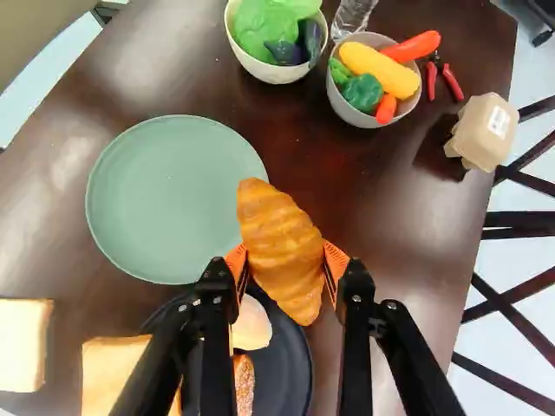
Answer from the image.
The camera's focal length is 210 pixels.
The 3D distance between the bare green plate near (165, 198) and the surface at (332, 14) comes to 52.0 cm.
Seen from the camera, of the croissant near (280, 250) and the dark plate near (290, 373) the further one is the dark plate.
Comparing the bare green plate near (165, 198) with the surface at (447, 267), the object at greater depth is the surface at (447, 267).
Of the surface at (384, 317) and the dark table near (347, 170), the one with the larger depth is the dark table near (347, 170).
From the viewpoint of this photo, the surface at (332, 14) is 44.6 cm away.
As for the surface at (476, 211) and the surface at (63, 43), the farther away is the surface at (63, 43).
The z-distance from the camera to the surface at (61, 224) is 29.1 cm.
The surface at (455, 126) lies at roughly 41.5 cm from the camera.
